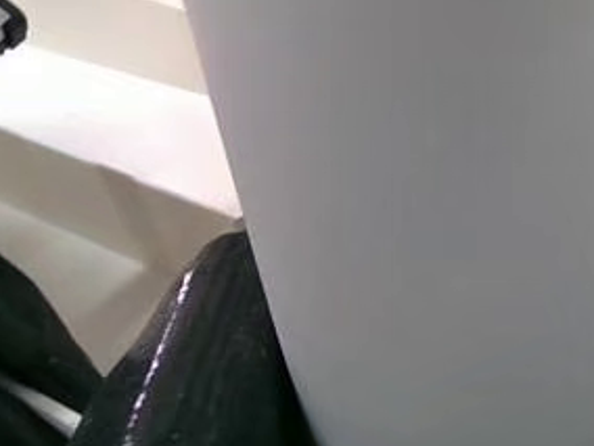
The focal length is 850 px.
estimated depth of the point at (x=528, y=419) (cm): 5.8
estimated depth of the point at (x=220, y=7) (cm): 5.3
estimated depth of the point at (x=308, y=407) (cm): 6.8
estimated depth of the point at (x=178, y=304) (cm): 7.0
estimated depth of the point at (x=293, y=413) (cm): 6.9
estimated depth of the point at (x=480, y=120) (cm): 4.9
